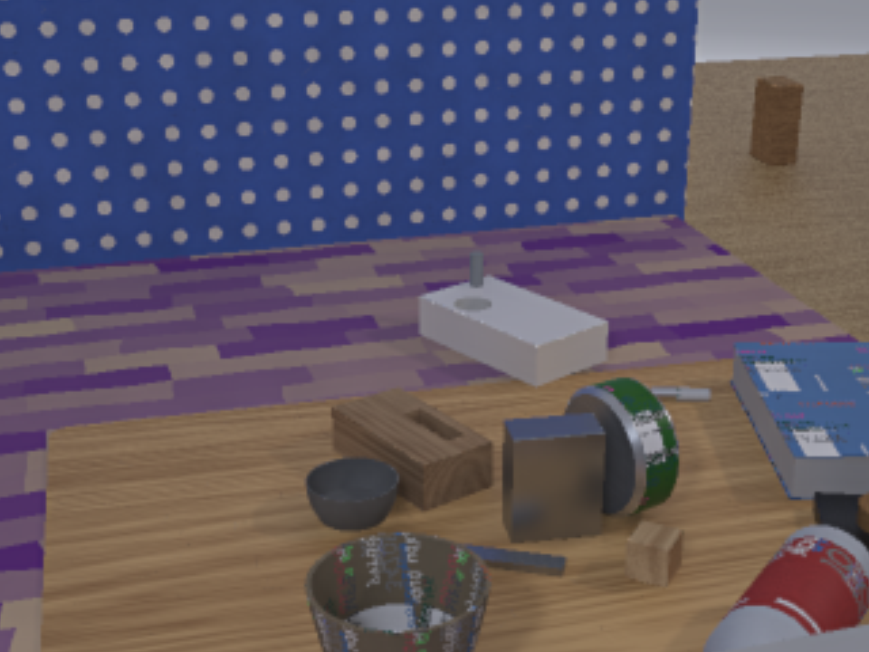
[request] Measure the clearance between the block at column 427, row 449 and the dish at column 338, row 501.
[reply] 0.8 cm
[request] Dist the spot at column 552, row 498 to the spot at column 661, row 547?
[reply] 7.9 cm
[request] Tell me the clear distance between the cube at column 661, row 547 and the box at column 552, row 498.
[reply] 3.3 cm
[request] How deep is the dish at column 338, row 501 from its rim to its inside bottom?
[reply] 1.9 cm
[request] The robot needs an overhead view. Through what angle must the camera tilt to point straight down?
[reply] 68 deg
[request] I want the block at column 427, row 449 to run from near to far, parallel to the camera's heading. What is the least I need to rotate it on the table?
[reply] 36 deg
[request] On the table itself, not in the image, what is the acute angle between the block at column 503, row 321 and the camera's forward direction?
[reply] 40 deg
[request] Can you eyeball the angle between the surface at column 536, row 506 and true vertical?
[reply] 0 deg
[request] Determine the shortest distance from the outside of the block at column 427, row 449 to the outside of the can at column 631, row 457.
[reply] 4.4 cm
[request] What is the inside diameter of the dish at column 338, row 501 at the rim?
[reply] 5.6 cm
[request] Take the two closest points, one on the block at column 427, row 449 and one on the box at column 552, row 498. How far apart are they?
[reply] 3.9 cm
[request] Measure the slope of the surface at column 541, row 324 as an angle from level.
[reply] 0 deg
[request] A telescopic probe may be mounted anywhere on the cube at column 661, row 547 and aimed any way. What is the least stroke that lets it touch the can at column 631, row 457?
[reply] 2.2 cm
